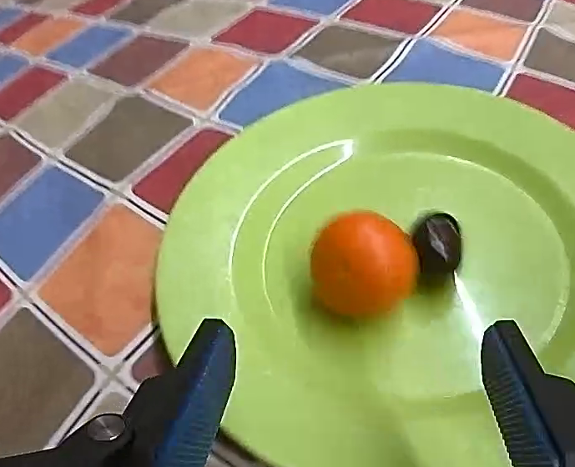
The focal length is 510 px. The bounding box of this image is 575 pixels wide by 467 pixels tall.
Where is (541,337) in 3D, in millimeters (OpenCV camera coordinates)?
(99, 43, 183)

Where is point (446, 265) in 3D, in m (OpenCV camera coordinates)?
(0.062, 0.013, 0.193)

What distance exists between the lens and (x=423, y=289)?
20.7cm

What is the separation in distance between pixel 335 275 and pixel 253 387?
0.171 feet

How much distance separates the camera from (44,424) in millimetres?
190

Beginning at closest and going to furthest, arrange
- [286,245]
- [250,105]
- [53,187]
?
[286,245] → [53,187] → [250,105]

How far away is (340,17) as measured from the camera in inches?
15.33

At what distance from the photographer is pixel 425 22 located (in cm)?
37.0

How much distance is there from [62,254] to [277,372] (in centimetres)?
14.0

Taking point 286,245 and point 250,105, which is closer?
point 286,245

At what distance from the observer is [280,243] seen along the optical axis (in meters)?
0.231

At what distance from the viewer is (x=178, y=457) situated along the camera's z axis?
86 mm

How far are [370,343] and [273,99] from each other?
18.2cm

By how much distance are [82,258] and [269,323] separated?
111mm

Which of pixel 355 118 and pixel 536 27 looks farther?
pixel 536 27

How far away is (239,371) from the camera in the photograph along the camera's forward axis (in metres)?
0.181

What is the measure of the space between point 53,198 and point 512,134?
0.858 ft

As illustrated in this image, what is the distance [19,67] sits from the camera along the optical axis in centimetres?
41.5

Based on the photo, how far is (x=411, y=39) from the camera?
13.87 inches

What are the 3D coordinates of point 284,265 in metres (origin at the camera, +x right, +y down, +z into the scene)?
(-0.002, 0.014, 0.223)

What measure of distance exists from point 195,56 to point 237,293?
23.1 cm

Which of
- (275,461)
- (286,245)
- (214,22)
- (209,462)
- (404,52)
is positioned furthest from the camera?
(214,22)

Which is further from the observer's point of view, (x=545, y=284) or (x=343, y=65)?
(x=343, y=65)
